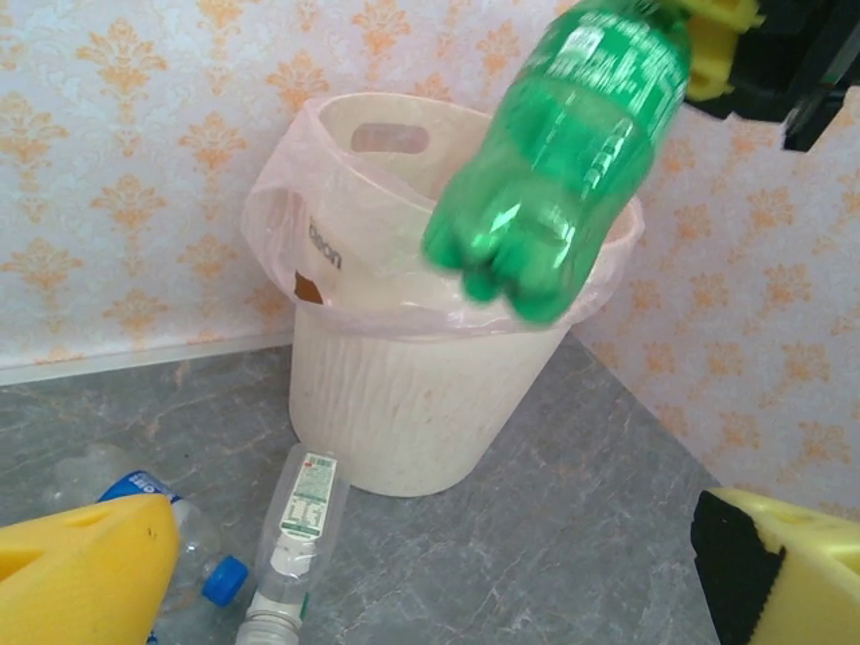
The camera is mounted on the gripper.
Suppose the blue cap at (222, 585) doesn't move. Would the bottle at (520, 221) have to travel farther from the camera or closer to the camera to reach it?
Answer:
farther
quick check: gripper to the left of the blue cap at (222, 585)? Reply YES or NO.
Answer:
NO
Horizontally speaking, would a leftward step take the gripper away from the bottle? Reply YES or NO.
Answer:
YES
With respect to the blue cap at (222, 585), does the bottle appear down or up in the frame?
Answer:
up
